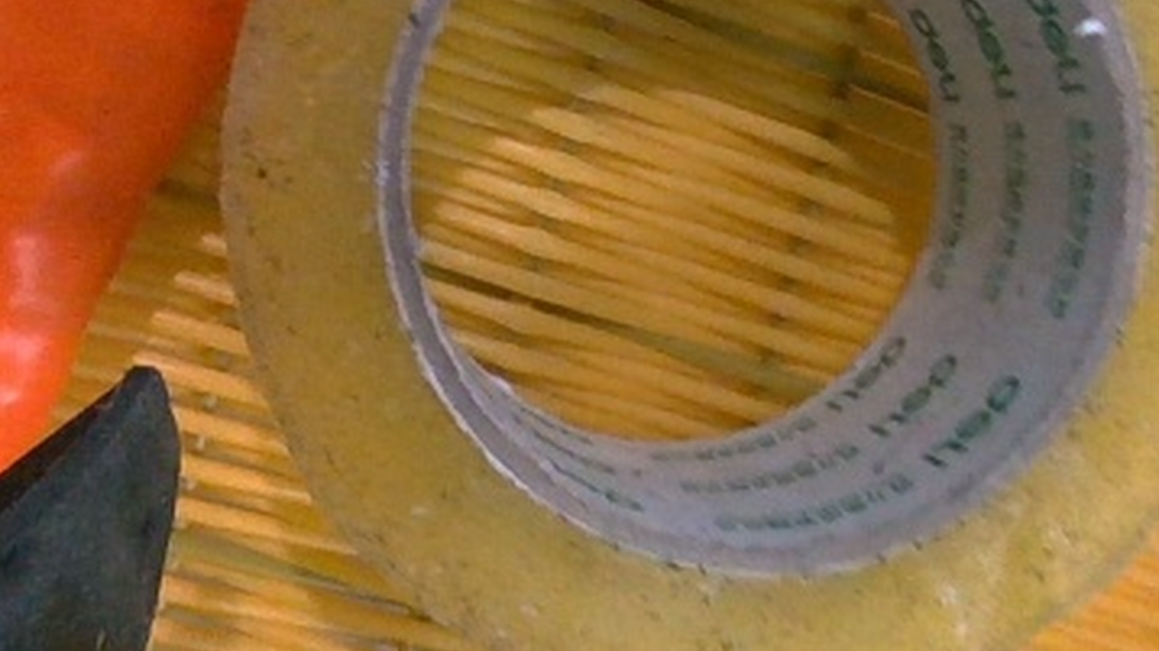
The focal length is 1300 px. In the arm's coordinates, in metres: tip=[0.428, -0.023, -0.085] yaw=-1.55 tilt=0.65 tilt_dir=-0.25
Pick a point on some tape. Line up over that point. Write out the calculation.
Tape: pixel (730, 604)
Where the gripper would land: (509, 366)
Offset right in the picture ≈ 0.014 m
Offset up in the picture ≈ -0.020 m
Picture right, in the arm's axes = (cos(yaw), sin(yaw)) = (cos(-1.55), sin(-1.55)) = (0.021, -1.000)
Picture up, in the arm's axes = (-sin(yaw), cos(yaw)) = (1.000, 0.021)
Move = offset right × picture right + offset up × picture up = 0.014 × (0.021, -1.000) + (-0.020) × (1.000, 0.021) = (-0.020, -0.014) m
New position = tip + move = (0.428, -0.023) + (-0.020, -0.014) = (0.408, -0.037) m
Length of the move = √((-0.020)² + (-0.014)²) = 0.024 m
Lined up to begin with (within 0.02 m)? 0.024 ≥ 0.02, so no
